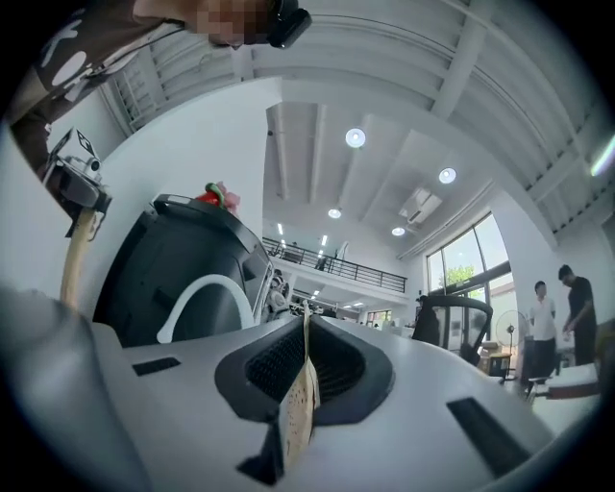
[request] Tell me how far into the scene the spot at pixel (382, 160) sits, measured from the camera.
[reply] About 4.14 m
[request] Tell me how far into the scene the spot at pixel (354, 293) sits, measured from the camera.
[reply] About 5.79 m
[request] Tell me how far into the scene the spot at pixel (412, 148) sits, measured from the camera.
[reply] About 3.29 m
